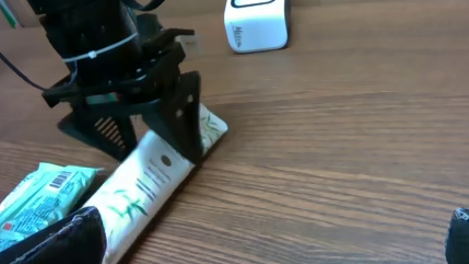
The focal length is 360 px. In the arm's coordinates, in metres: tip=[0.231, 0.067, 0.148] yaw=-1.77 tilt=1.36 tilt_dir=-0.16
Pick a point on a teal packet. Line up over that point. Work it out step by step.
Teal packet: at (44, 196)
Going straight down, the gripper lands: below the image
Offset right in the image ~ -0.248 m
Offset up in the image ~ 0.153 m
Image right, in the arm's axes = (cos(yaw), sin(yaw)) = (cos(-1.77), sin(-1.77)) = (-0.198, -0.980)
Image up, in the arm's axes = (-sin(yaw), cos(yaw)) = (0.980, -0.198)
Move = offset right * image right + offset up * image up = -0.248 * (-0.198, -0.980) + 0.153 * (0.980, -0.198) = (0.199, 0.213) m
Target = tip + move = (0.231, 0.067) + (0.199, 0.213) = (0.430, 0.280) m
Length of the move = sqrt(0.199**2 + 0.213**2) = 0.291 m
Lined up before the move (within 0.02 m)? 0.291 >= 0.02, so no
